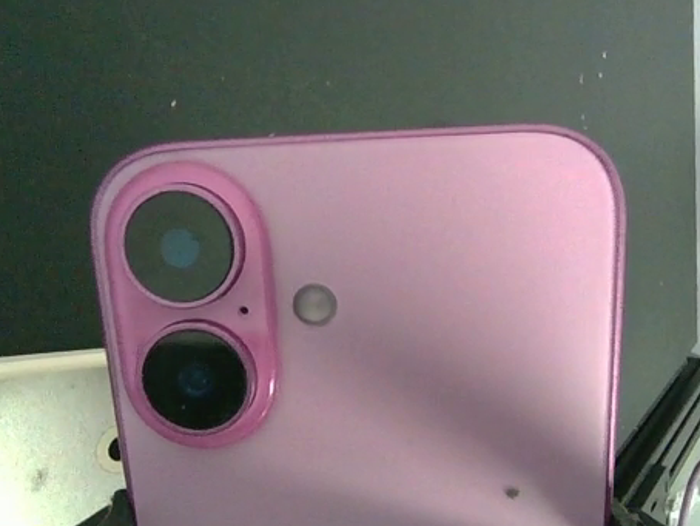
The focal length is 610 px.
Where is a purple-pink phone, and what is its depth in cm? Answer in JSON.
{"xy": [364, 326], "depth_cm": 8.1}
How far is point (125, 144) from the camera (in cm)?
14.3
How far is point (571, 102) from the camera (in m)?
0.331
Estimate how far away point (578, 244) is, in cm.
7.8
